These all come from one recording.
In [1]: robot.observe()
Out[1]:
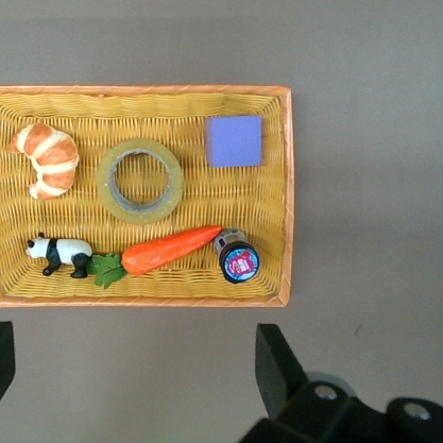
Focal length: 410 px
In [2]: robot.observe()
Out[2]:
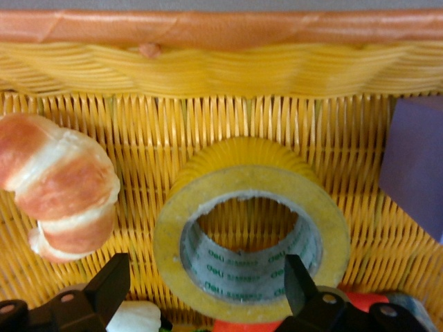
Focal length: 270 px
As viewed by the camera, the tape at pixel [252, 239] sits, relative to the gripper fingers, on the right.
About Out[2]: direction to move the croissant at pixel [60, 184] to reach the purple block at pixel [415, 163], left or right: right
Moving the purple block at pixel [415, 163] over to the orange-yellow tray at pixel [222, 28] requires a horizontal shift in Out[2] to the left.
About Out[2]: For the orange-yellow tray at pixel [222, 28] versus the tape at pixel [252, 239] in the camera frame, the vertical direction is up.
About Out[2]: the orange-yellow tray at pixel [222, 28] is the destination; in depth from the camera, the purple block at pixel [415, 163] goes closer
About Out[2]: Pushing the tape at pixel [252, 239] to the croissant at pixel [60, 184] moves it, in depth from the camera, closer
